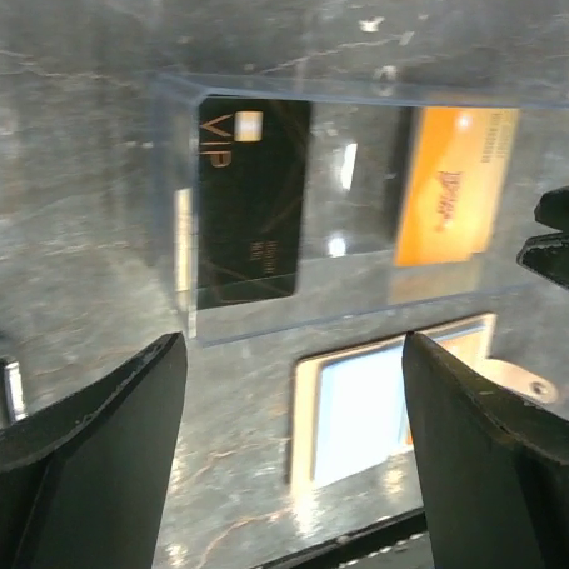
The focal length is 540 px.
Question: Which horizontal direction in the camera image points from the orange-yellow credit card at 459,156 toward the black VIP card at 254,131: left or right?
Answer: left

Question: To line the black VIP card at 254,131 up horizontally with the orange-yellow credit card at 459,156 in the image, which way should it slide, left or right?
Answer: right

